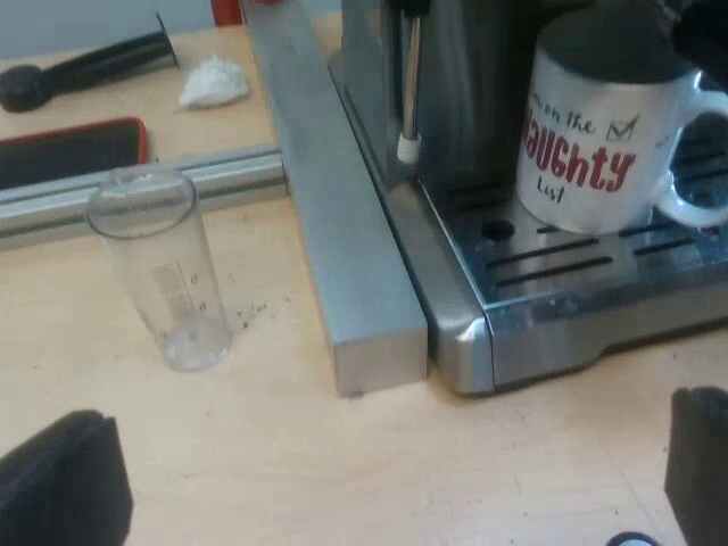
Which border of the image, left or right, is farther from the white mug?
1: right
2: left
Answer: 2: left
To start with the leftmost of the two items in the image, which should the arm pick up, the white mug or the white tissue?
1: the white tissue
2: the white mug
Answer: 1: the white tissue
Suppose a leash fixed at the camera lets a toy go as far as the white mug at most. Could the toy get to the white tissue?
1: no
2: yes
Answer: 1: no
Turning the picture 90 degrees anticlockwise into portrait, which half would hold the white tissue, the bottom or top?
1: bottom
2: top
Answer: 1: bottom
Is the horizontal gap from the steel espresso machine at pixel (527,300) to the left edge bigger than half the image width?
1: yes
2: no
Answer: 1: yes
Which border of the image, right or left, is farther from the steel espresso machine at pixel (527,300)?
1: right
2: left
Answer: 2: left
